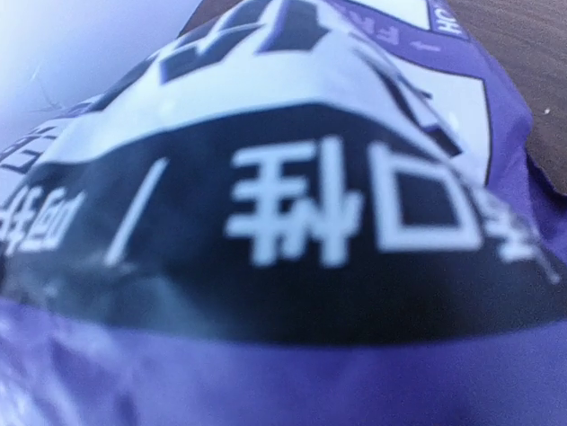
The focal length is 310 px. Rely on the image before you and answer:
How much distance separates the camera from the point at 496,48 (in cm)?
18.6

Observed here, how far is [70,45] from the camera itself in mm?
400

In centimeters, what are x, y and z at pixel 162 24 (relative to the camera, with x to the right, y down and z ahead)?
(-24.6, -37.9, 50.2)

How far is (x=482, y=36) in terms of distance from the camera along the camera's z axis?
0.194 metres

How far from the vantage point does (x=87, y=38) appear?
0.416 m

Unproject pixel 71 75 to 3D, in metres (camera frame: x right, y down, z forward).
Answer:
(-0.391, -0.252, 0.427)

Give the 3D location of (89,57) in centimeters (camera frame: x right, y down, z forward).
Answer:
(-36.2, -28.7, 43.7)

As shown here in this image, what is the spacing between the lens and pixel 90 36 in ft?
1.372

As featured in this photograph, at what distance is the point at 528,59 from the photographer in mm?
169

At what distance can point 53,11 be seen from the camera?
1.134 ft

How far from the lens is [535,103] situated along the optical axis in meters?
0.164

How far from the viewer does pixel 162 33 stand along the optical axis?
1.679 feet
